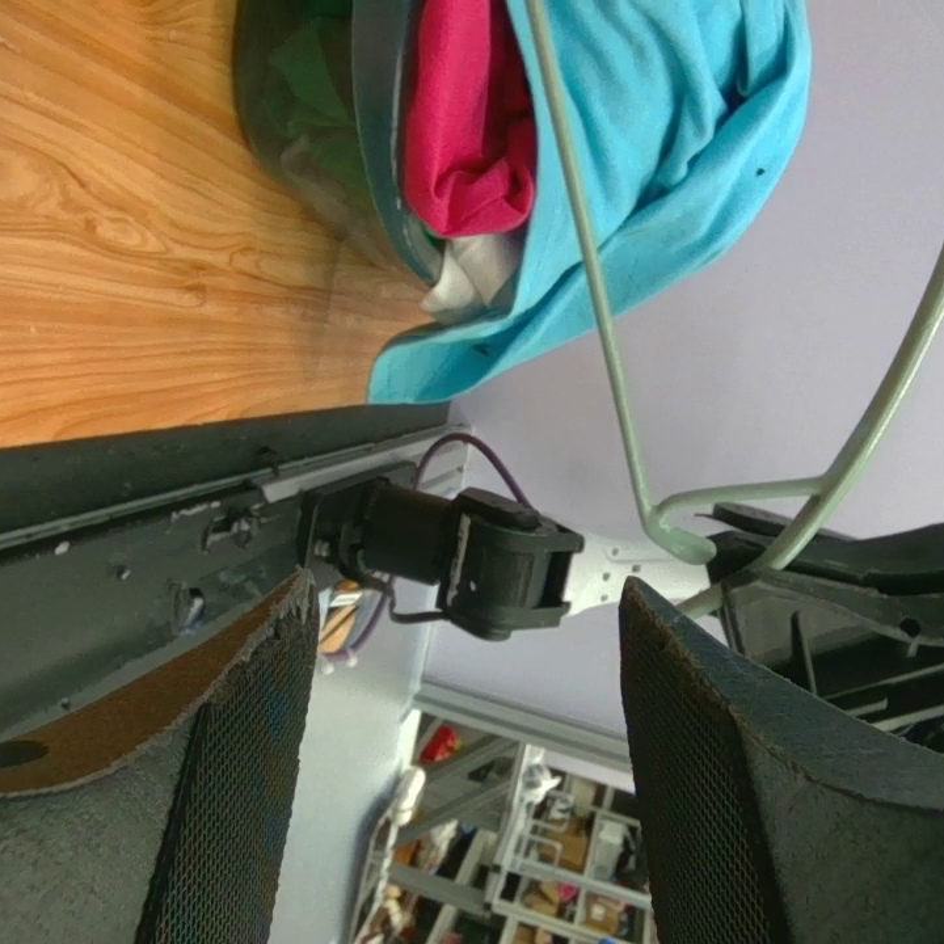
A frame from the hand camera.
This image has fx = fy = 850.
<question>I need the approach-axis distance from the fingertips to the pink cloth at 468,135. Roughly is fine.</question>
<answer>Roughly 23 centimeters</answer>
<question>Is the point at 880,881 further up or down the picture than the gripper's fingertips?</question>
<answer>Down</answer>
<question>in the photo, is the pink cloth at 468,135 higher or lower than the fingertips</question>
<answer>Higher</answer>
